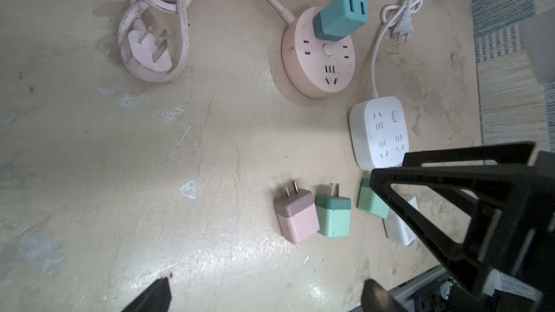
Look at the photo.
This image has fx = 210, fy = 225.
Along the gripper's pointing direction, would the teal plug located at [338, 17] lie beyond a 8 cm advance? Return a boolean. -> True
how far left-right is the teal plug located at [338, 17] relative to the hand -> Something like 79 mm to the right.
